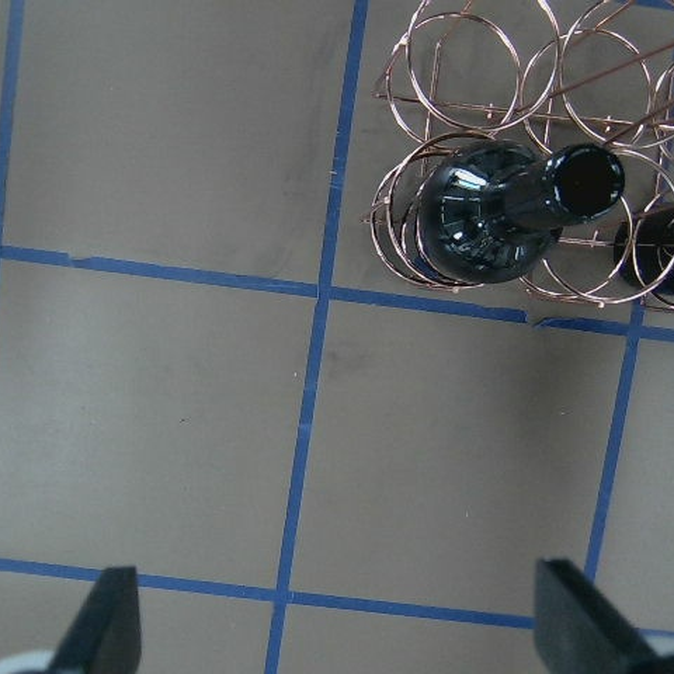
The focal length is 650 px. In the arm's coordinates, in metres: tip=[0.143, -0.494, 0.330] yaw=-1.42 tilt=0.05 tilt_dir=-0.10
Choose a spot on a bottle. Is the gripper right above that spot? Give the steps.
Bottle: at (492, 209)
Where the gripper would land: (296, 394)
Error right in the image: about 0.084 m
Error up in the image: about 0.108 m
Image right, in the arm's axes = (cos(yaw), sin(yaw)) = (cos(-1.42), sin(-1.42)) = (0.150, -0.989)
Image up, in the arm's axes = (-sin(yaw), cos(yaw)) = (0.989, 0.150)
Move = error right * image right + error up * image up = 0.084 * (0.150, -0.989) + 0.108 * (0.989, 0.150) = (0.119, -0.067) m
New position = tip + move = (0.143, -0.494) + (0.119, -0.067) = (0.262, -0.561) m
Distance to move = sqrt(0.119^2 + (-0.067)^2) = 0.137 m
Lined up (within 0.02 m)? 0.137 >= 0.02, so no
